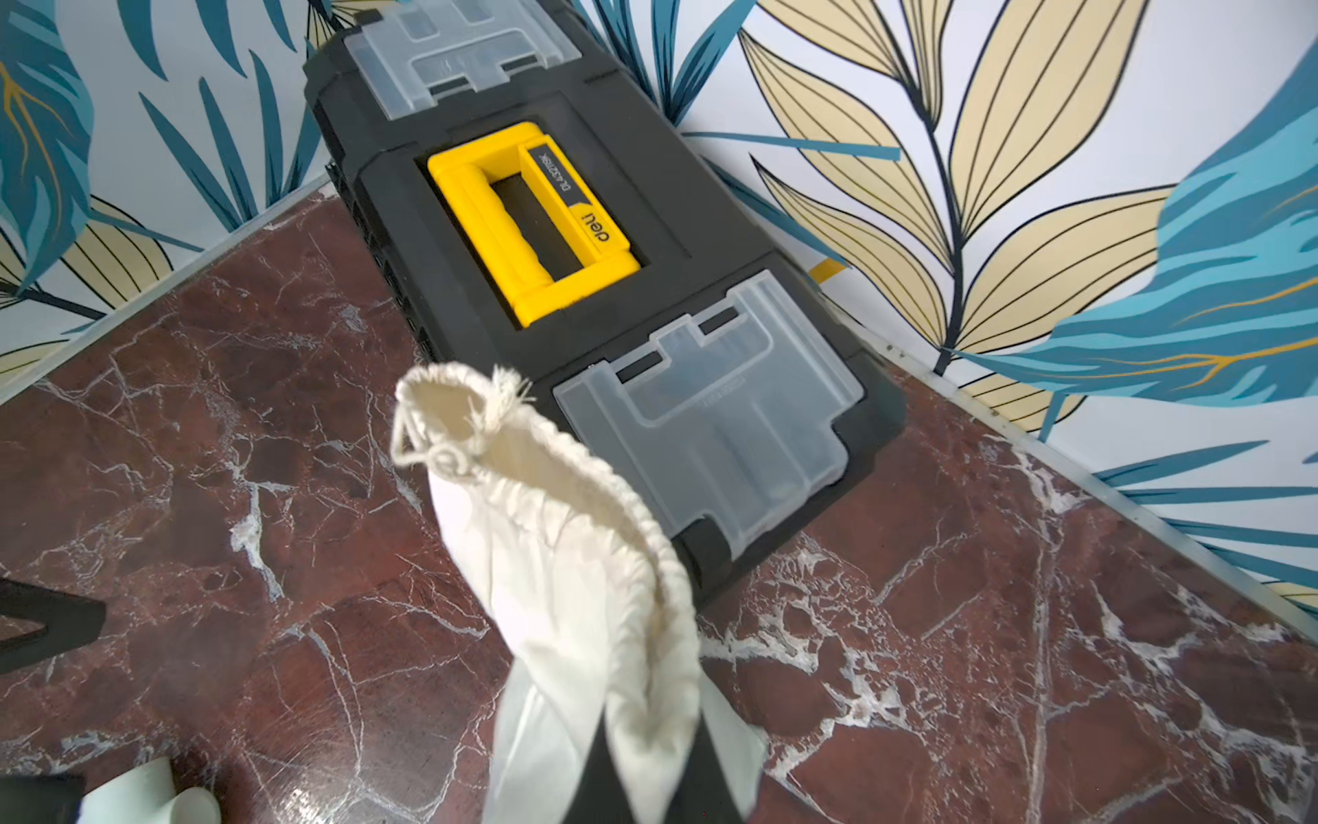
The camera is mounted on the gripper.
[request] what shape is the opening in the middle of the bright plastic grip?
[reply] roughly a long rectangle
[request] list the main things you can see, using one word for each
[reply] toolbox, bag, wallpaper, gripper
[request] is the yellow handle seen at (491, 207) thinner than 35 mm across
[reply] no
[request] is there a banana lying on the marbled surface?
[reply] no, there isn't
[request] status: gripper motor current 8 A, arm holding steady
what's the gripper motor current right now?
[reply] the gripper motor current is 8 A.
